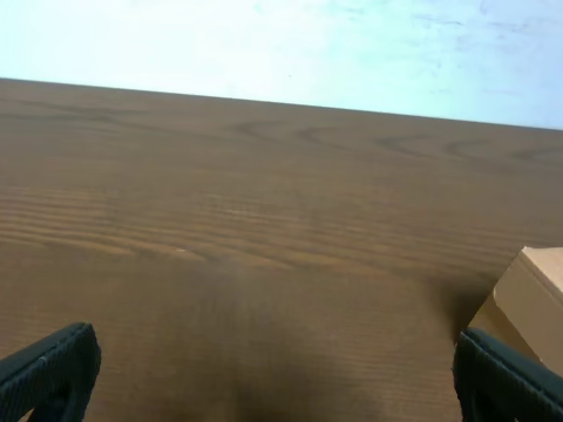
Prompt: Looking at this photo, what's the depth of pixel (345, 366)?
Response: 25.9 centimetres.

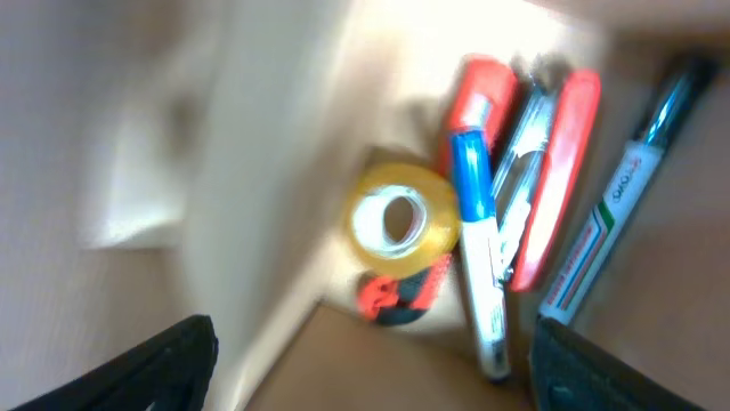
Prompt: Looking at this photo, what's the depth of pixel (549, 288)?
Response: 19.9 centimetres.

